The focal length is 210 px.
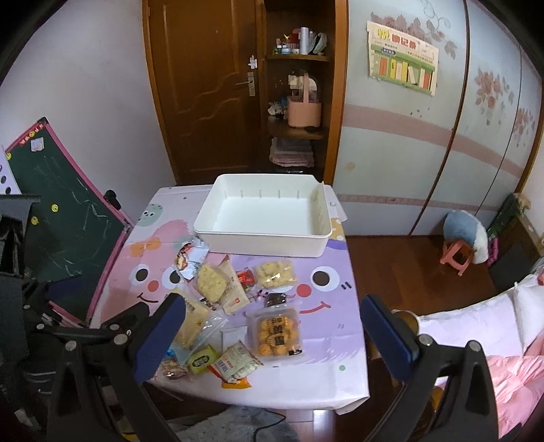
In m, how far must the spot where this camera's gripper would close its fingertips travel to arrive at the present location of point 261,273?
0.319

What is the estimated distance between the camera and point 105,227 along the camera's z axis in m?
0.655

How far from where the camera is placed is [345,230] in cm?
137.2

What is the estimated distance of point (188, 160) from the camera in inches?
65.53

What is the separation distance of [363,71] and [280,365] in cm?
106.8

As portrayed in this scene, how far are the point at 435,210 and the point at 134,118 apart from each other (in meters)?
2.260

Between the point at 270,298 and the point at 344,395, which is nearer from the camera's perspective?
the point at 344,395

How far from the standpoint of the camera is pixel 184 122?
139.7 cm

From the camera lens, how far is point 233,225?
57.5cm

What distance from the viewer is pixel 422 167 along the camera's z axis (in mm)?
960

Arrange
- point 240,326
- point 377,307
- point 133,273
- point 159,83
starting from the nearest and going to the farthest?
1. point 377,307
2. point 240,326
3. point 133,273
4. point 159,83

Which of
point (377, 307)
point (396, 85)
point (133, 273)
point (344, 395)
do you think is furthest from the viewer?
point (396, 85)

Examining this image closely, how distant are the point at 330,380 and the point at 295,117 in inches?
43.59

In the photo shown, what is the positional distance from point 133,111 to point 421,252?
7.727 ft

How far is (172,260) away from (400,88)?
3.798ft

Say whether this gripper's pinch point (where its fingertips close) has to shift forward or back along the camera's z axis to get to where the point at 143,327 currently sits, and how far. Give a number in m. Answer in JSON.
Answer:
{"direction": "back", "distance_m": 0.057}

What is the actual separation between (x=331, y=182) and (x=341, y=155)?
0.546ft

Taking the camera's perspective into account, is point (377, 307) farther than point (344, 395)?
No

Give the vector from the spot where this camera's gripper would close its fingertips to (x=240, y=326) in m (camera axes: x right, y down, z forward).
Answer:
(-0.066, 0.148, 0.253)

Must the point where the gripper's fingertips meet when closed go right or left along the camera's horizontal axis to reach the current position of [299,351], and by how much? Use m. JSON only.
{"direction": "right", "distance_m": 0.044}

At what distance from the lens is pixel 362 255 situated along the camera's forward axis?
1.312 m

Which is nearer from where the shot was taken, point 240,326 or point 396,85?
point 240,326

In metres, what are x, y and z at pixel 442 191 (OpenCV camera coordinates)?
(1.175, -0.295, 1.061)

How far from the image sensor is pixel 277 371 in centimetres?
31.8

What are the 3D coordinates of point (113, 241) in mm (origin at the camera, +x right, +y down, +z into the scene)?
(-671, 33, 686)

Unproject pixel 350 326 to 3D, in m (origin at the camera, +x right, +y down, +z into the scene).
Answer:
(0.156, 0.189, 0.371)

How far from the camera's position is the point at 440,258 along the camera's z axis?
1.248 metres
